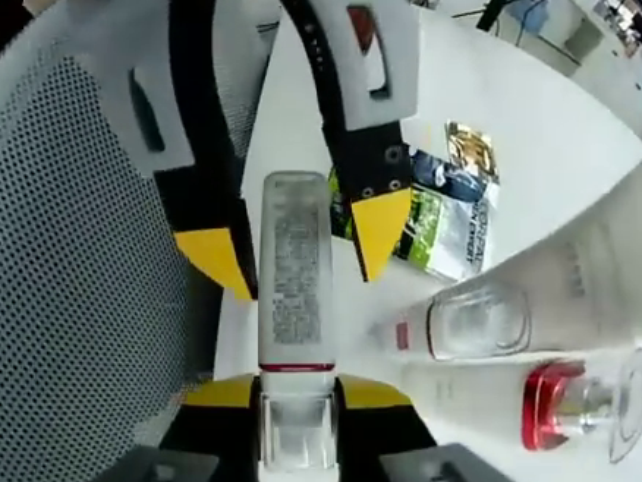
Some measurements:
Could you estimate how far the white tube @ (525,292) is from the camera (millimetres)?
approximately 111 mm
Estimate how far from the lens the printed white label @ (293,262) is. I need it in millimetres.
approximately 117 mm
Tell me if pixel (381,103) is farther away than pixel (450,25). (yes/no)
no
Pixel (499,94) — depth (millimetres)?
approximately 340 mm
Where along the depth axis is pixel (345,110), counting from the camera (millimetres)?
approximately 78 mm
quick check: pixel (334,192) or pixel (465,147) closer to cam?
pixel (334,192)
Not the pixel distance, the real one: how far is the white tube @ (525,292) from pixel (334,192) (millimetres)?
approximately 161 mm
